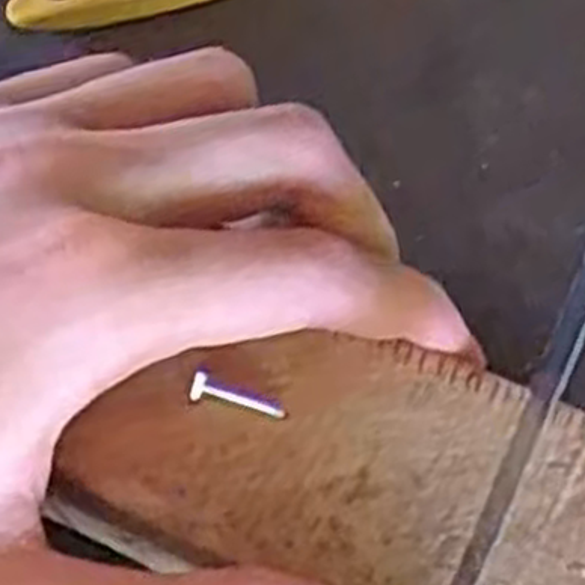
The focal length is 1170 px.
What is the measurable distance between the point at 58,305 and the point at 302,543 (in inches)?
2.31

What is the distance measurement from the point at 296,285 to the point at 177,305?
22mm

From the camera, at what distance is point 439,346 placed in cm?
21.6

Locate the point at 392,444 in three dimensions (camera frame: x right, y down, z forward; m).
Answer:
(0.017, 0.026, 0.206)

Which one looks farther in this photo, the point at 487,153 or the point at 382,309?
the point at 487,153

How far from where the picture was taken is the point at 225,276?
0.187 m

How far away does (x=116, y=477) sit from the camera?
0.654 ft

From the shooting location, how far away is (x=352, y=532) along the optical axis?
19.7cm

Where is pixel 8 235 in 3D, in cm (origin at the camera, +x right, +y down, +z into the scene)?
(-4.3, -0.9, 17.7)

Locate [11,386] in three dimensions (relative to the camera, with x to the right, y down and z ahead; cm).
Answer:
(-4.1, 1.4, 17.1)

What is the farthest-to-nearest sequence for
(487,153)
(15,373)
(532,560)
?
(487,153) > (532,560) > (15,373)

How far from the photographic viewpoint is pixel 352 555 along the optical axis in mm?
195

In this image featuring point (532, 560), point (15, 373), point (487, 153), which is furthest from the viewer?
point (487, 153)

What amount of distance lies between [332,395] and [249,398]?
1.5 cm

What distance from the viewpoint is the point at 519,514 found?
0.200m

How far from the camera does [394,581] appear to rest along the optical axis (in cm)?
19.3

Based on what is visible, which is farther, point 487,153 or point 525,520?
point 487,153

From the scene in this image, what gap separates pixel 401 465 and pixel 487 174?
0.103m

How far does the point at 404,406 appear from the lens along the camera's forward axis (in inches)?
8.27

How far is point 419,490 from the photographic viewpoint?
0.203 m

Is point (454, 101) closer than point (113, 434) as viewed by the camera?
No
